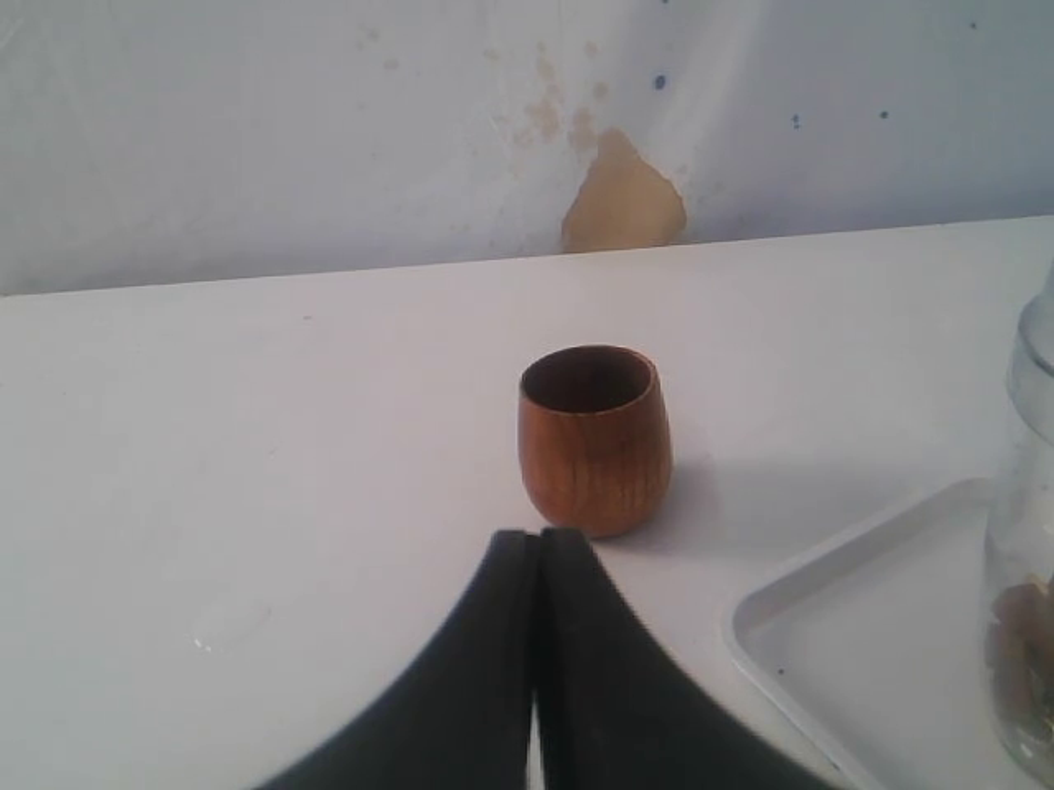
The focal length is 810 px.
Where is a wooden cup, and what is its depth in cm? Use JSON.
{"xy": [593, 436], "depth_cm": 35.9}
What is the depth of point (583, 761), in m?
0.064
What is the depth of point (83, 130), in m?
0.722
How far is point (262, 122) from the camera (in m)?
0.702
